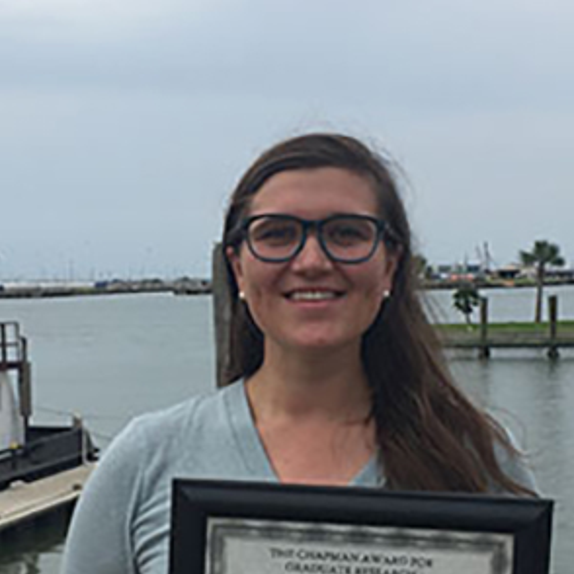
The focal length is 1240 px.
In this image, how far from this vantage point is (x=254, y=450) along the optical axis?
73.4 inches

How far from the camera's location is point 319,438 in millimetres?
1902

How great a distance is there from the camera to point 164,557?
1776 millimetres

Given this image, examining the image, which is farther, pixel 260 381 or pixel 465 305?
pixel 465 305

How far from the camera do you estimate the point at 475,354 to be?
4588cm

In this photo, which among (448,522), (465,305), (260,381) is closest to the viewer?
(448,522)

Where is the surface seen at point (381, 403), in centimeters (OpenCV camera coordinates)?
(15, 18, 196)

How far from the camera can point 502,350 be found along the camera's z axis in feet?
167

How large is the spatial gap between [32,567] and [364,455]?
13.5m

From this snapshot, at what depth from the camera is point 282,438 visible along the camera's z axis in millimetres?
1892

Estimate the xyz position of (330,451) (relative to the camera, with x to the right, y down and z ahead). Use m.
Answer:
(0.07, 0.25, 1.89)

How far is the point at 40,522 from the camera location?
16.2 m

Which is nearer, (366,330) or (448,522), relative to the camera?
(448,522)

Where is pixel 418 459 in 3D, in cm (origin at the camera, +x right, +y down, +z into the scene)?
(20, 26, 187)

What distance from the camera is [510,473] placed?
1988mm

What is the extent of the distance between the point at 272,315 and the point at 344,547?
403 mm

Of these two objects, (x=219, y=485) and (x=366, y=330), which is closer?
(x=219, y=485)

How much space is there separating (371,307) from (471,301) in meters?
56.1

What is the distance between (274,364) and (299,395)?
0.07 metres

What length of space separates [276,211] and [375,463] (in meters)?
0.41

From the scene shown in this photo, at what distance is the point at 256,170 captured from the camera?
6.51 ft

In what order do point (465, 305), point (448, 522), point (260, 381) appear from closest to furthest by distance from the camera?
point (448, 522) < point (260, 381) < point (465, 305)

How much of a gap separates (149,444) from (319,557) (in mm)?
336
